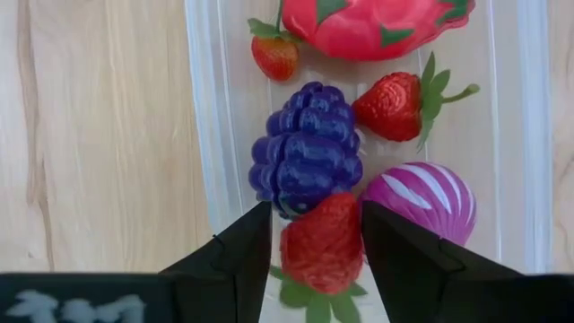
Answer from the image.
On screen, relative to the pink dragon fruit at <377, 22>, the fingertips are lower.
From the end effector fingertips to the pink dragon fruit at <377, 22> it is 7.4 cm.
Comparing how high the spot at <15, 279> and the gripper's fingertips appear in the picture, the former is lower.
